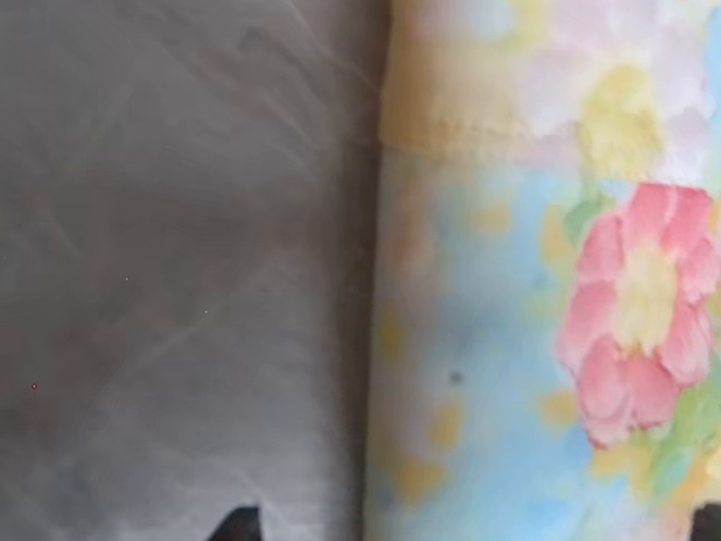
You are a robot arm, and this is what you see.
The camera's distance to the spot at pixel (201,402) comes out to 0.131 meters.
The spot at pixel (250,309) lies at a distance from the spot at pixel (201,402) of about 0.015 meters.
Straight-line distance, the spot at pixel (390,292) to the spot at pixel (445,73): 0.035 meters.
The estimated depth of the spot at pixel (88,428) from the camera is 0.126 meters.
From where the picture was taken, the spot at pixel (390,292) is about 0.125 meters away.
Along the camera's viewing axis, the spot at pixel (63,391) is 0.124 meters out.
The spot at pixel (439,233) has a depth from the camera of 0.118 meters.
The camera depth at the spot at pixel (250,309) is 0.131 meters.
